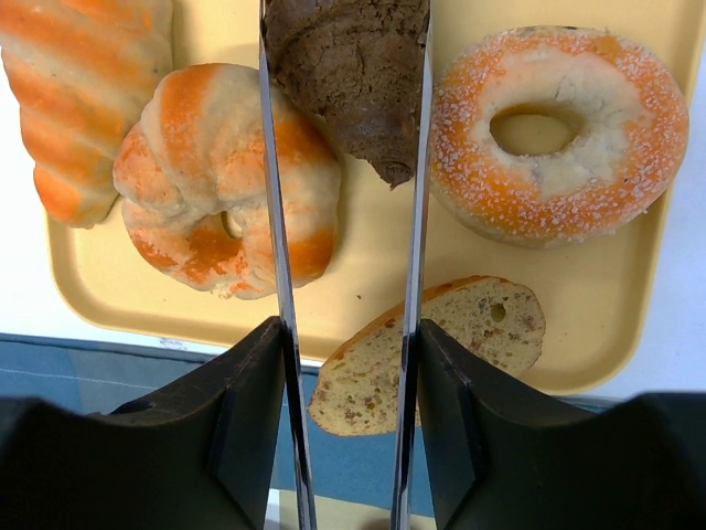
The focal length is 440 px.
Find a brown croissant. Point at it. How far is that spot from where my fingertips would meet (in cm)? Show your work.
Where the fingertips would meet: pixel (349, 324), depth ≈ 14.9 cm
Brown croissant: pixel (353, 77), depth ≈ 15.3 cm
Forward = object depth - fingertip depth = 15.3 - 14.9 = 0.4 cm
Right of the fingertips ≈ 0.2 cm
Down from the fingertips ≈ -8.6 cm
Straight-line distance = √(forward² + right² + down²) = √(0.4² + 0.2² + (-8.6)²) = 8.6 cm
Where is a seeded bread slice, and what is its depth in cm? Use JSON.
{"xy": [474, 316], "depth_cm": 17.4}
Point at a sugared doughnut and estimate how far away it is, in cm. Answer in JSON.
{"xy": [557, 133], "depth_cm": 18.2}
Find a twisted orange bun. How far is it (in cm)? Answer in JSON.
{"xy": [209, 177], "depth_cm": 17.7}
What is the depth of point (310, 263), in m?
0.197
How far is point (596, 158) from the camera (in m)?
0.155
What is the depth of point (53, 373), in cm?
27.8
